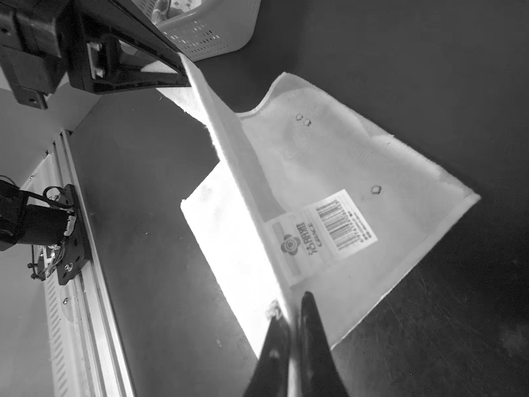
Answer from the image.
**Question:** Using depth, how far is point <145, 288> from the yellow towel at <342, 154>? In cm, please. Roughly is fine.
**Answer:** 31 cm

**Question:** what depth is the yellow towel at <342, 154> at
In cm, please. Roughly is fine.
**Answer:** 23 cm

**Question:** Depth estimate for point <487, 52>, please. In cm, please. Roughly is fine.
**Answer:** 19 cm

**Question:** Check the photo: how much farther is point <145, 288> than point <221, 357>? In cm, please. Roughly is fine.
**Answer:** 8 cm

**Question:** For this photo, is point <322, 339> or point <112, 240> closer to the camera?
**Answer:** Point <322, 339>

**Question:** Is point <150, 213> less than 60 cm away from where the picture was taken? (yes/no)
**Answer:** Yes

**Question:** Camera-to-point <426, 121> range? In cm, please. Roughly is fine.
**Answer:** 20 cm

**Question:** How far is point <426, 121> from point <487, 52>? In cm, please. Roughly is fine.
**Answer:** 9 cm

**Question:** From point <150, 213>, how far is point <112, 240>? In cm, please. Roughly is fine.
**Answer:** 9 cm

